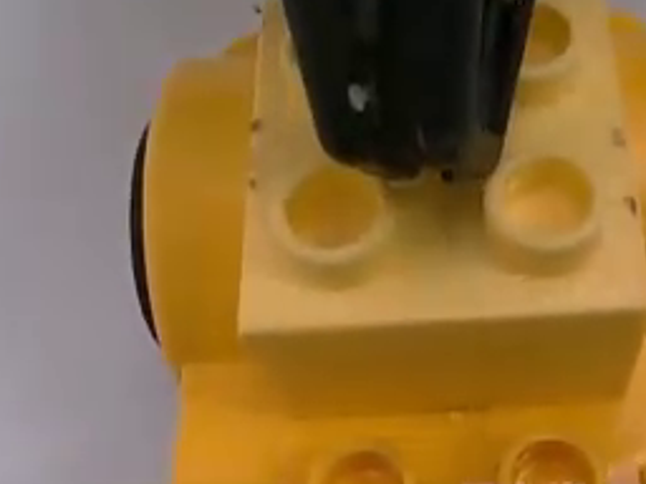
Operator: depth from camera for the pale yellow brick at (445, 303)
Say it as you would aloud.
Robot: Seventy-five millimetres
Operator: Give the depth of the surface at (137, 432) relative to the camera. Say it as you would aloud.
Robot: One hundred seventeen millimetres
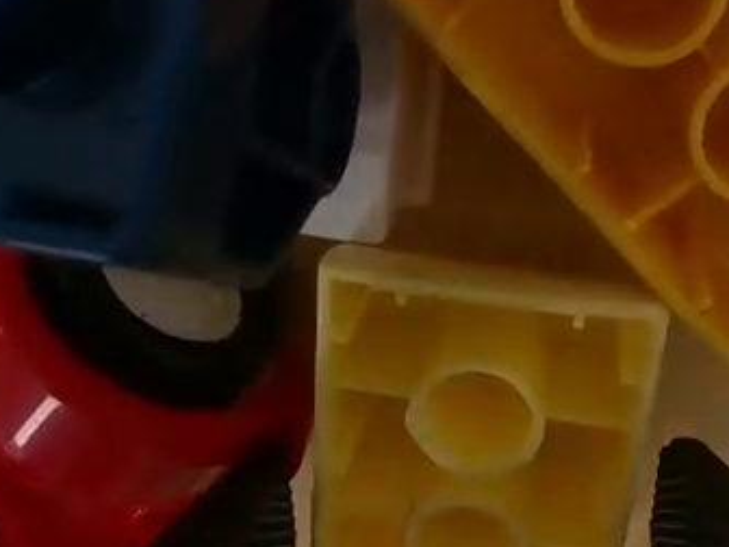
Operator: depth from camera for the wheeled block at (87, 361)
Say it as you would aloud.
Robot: Eighty-five millimetres
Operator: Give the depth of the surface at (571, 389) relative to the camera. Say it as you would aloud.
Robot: Eighty-three millimetres
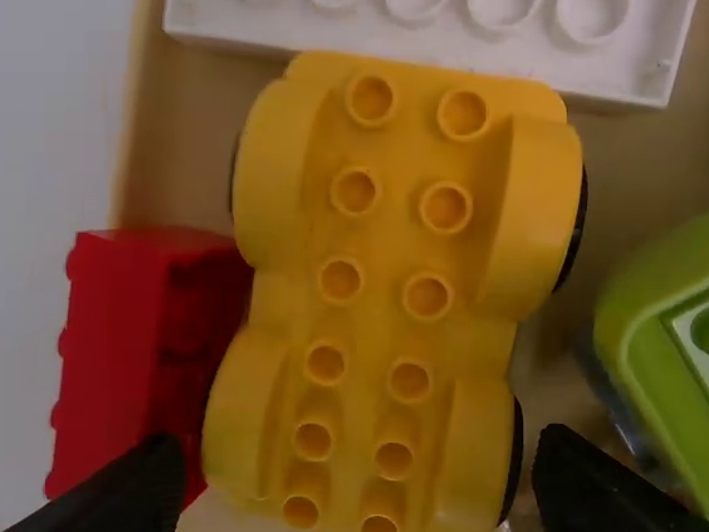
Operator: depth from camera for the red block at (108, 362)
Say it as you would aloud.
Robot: Ninety-three millimetres
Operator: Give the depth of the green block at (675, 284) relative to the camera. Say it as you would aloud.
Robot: Sixty-nine millimetres
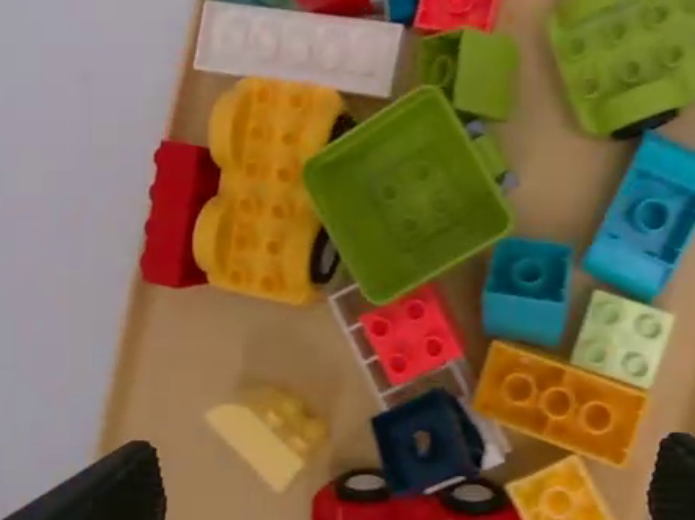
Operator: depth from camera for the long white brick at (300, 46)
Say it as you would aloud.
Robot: Two hundred seventy-eight millimetres
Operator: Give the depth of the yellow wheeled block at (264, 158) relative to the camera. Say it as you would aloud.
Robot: Two hundred seventy-four millimetres
